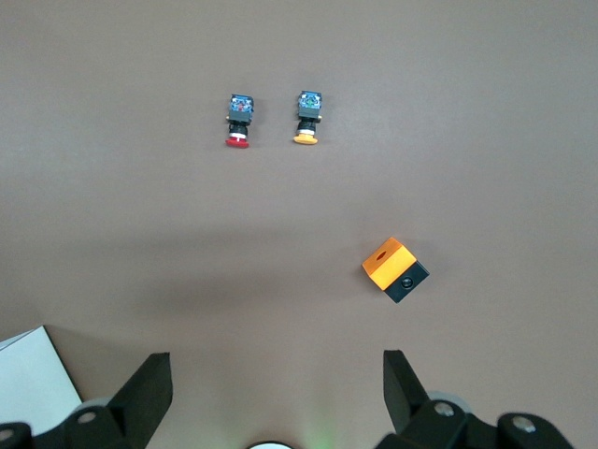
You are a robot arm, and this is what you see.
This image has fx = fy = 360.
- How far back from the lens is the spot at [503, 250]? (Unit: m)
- 0.636 metres
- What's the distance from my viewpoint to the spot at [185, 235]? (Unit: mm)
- 631 millimetres
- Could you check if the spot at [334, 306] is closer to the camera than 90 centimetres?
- Yes
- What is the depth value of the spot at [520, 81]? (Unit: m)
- 0.589 metres
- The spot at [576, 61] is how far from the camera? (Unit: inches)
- 23.0 inches
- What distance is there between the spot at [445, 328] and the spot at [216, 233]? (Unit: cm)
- 44.9 centimetres
